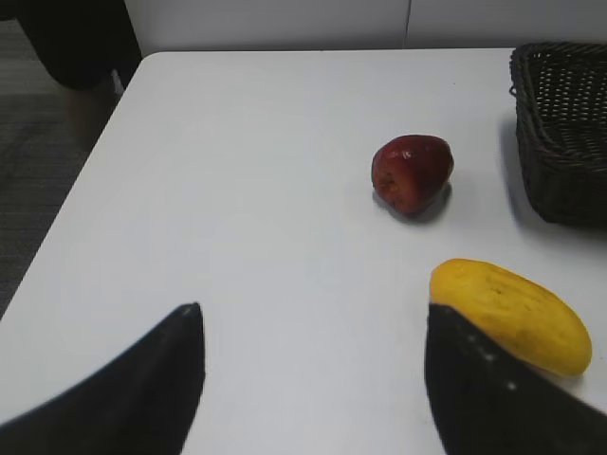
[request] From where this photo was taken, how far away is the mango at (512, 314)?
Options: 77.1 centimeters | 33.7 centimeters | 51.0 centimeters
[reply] 33.7 centimeters
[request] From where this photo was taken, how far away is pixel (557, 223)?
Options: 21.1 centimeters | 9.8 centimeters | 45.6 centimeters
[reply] 45.6 centimeters
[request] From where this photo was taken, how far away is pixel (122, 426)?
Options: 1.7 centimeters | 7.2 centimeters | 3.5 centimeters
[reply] 7.2 centimeters
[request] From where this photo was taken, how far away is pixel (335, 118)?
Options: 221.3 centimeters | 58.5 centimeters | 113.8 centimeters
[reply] 58.5 centimeters
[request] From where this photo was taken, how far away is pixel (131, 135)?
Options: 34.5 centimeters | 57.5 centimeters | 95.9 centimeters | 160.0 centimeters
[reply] 57.5 centimeters
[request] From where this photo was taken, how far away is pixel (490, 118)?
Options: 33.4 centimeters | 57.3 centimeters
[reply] 57.3 centimeters
